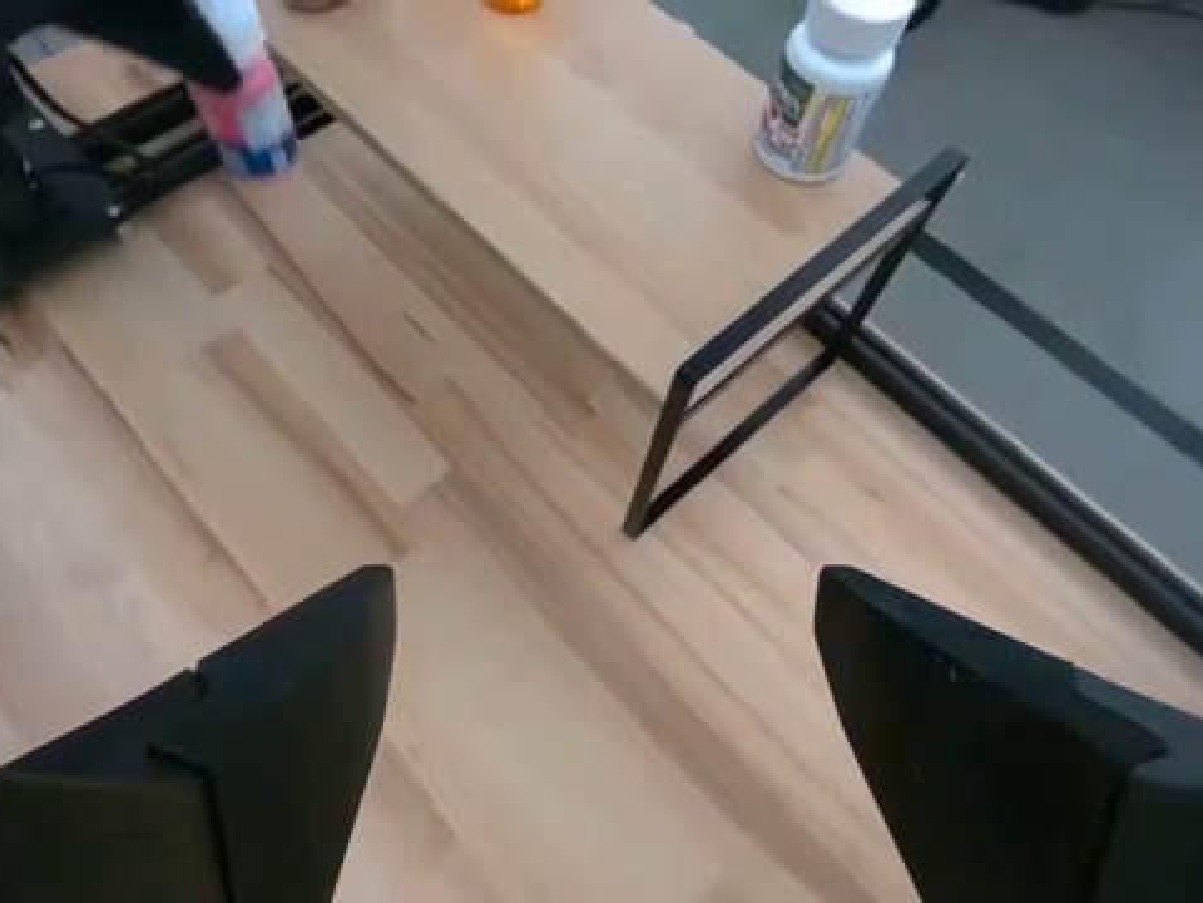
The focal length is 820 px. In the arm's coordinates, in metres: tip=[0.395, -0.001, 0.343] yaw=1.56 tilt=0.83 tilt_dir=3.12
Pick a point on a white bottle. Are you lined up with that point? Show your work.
White bottle: pixel (835, 66)
Where the gripper would land, going straight down: (553, 802)
Offset right in the picture ≈ 0.128 m
Offset up in the picture ≈ 0.299 m
Picture right, in the arm's axes = (cos(yaw), sin(yaw)) = (cos(1.56), sin(1.56)) = (0.011, 1.000)
Picture up, in the arm's axes = (-sin(yaw), cos(yaw)) = (-1.000, 0.011)
Move = offset right · picture right + offset up · picture up = 0.128 · (0.011, 1.000) + 0.299 · (-1.000, 0.011) = (-0.298, 0.131) m
Goal = tip + move = (0.395, -0.001) + (-0.298, 0.131) = (0.097, 0.130) m
Distance to move = √((-0.298)² + 0.131²) = 0.326 m
Lined up (within 0.02 m)? 0.326 ≥ 0.02, so no
